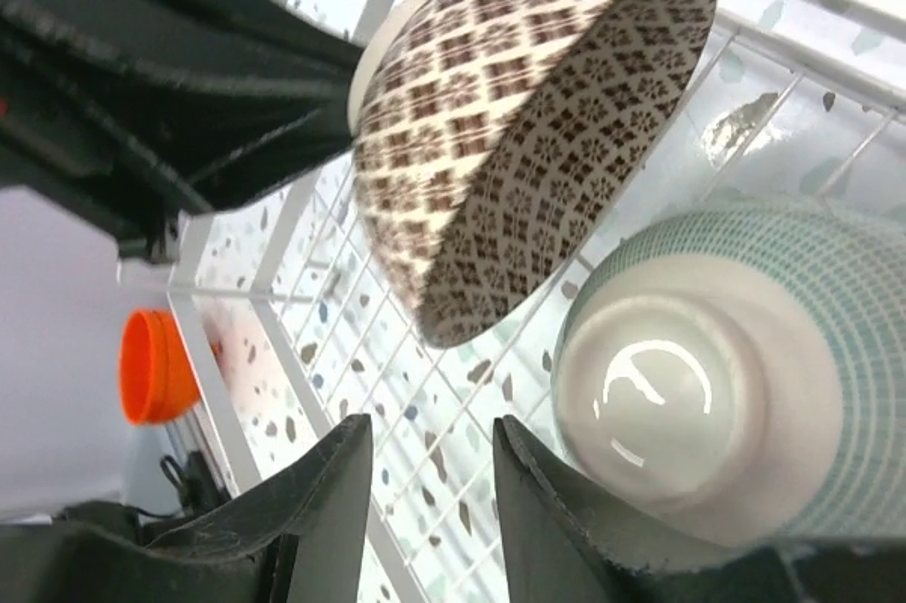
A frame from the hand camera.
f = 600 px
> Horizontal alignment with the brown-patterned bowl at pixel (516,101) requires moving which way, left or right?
Right.
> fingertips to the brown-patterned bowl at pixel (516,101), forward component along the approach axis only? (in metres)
Roughly 0.025 metres.
